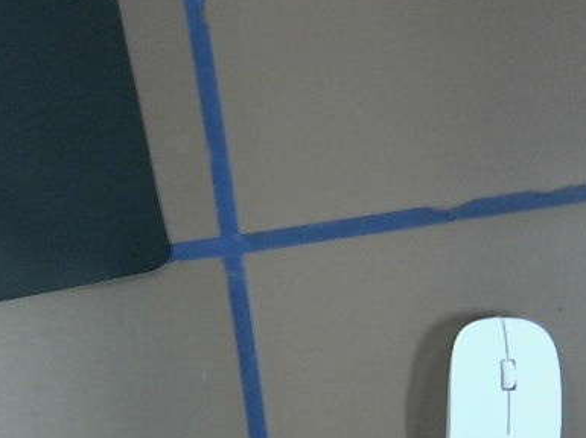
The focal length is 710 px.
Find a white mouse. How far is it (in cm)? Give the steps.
Position in the image: (503, 382)
Edge pixels: (448, 419), (561, 423)
Size in the image = √((561 − 448)² + (423 − 419)²) = 113 px
Actual size ≈ 5.9 cm
Distance from the camera = focal length × actual size ÷ size in the image = 710 × 5.9 ÷ 113 = 37.1 cm
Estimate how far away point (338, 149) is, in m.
0.357
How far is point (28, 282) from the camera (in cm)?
36.0
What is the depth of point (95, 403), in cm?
37.3
